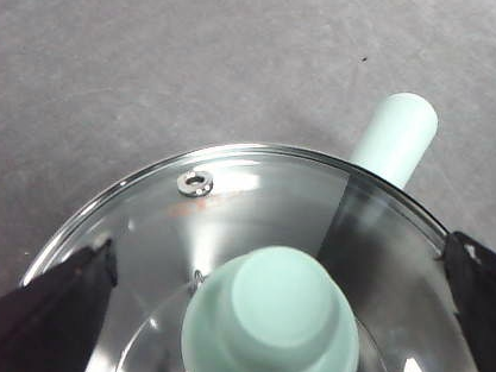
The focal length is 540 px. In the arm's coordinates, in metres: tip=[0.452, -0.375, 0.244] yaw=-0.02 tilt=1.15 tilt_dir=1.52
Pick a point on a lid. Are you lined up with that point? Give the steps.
Lid: at (199, 209)
Where the gripper would land if lowered straight down: (280, 296)
Offset right in the image ≈ -0.028 m
Offset up in the image ≈ 0.052 m
Image right, in the arm's axes = (cos(yaw), sin(yaw)) = (cos(-0.02), sin(-0.02)) = (1.000, -0.020)
Image up, in the arm's axes = (-sin(yaw), cos(yaw)) = (0.020, 1.000)
Move = offset right * image right + offset up * image up = -0.028 * (1.000, -0.020) + 0.052 * (0.020, 1.000) = (-0.027, 0.053) m
Goal = tip + move = (0.452, -0.375) + (-0.027, 0.053) = (0.425, -0.322) m
Distance to move = sqrt((-0.027)^2 + 0.053^2) = 0.059 m
Lined up (within 0.02 m)? 0.059 >= 0.02, so no
